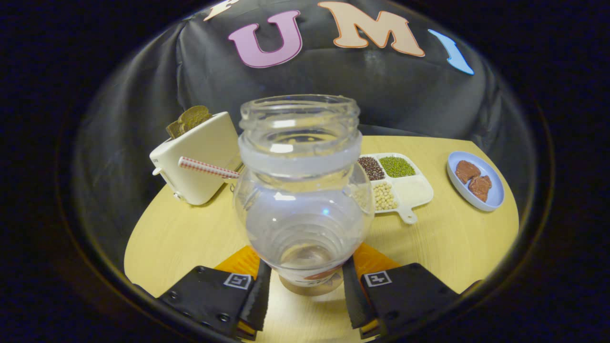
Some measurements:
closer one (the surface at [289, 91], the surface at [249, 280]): the surface at [249, 280]
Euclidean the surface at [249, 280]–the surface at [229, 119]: 423 millimeters
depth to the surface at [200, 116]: 289 millimeters
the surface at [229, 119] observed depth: 357 millimeters
